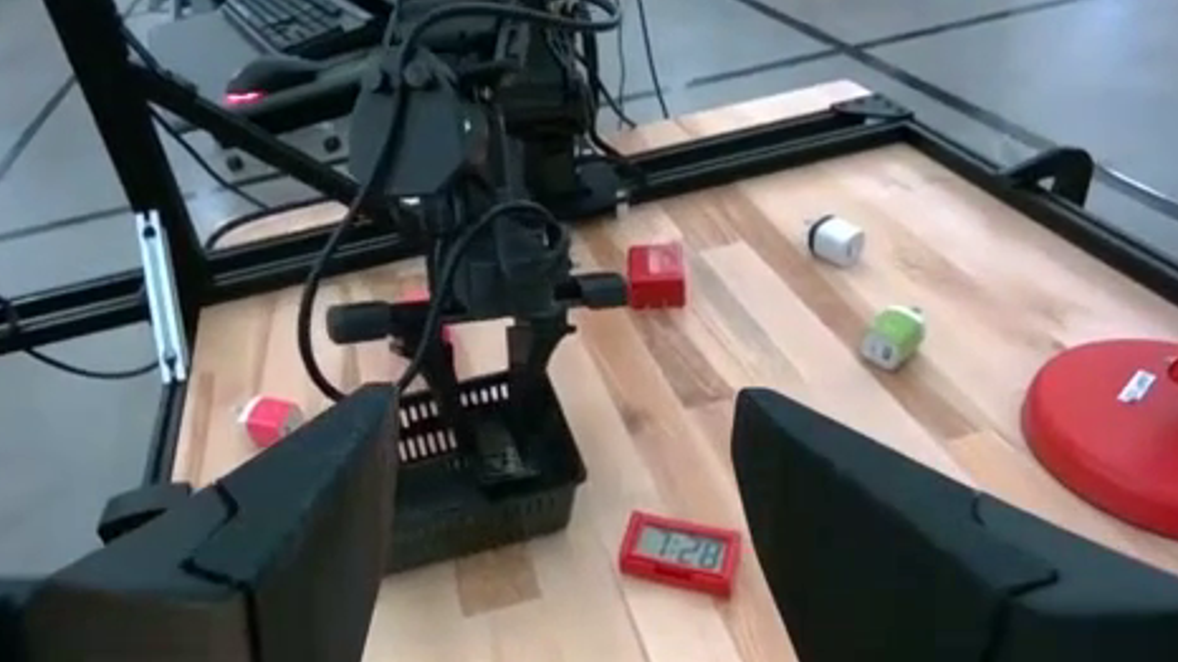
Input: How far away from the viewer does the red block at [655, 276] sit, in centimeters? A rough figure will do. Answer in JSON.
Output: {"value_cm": 66}
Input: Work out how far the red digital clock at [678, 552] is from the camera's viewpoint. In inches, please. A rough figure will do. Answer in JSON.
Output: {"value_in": 18}
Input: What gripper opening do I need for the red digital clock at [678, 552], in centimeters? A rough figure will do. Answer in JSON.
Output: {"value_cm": 4}
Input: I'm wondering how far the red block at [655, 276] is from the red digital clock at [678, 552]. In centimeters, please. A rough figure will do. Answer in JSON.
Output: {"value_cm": 26}
